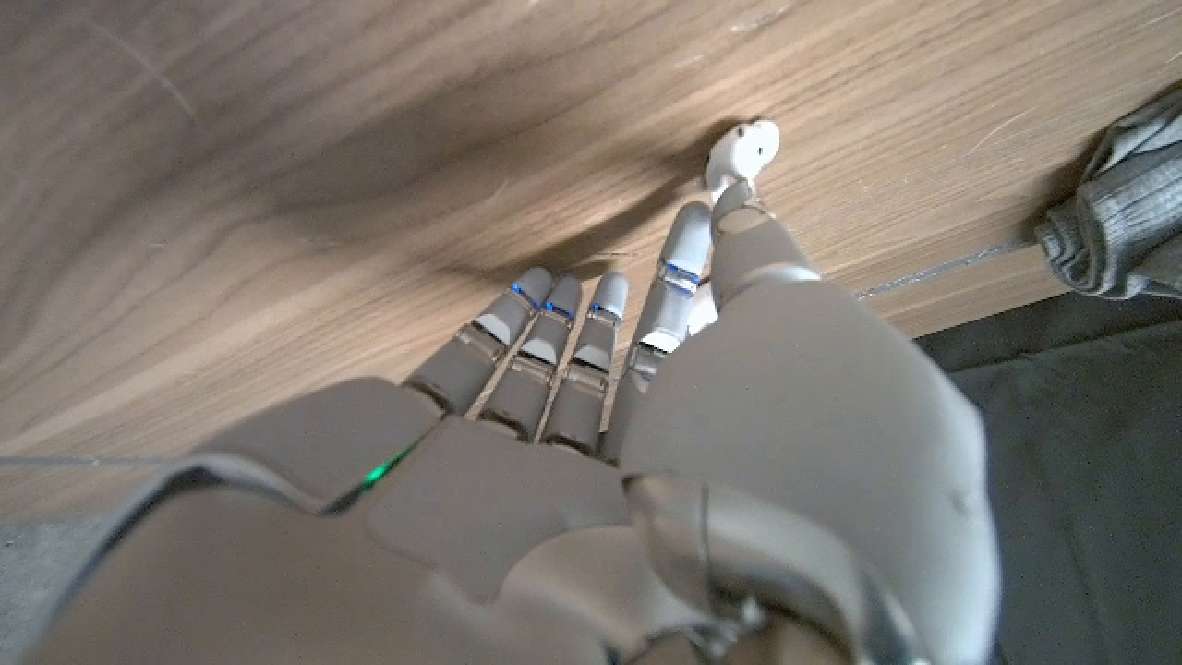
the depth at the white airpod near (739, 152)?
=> 5 inches
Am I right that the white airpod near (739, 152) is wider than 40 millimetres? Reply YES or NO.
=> NO
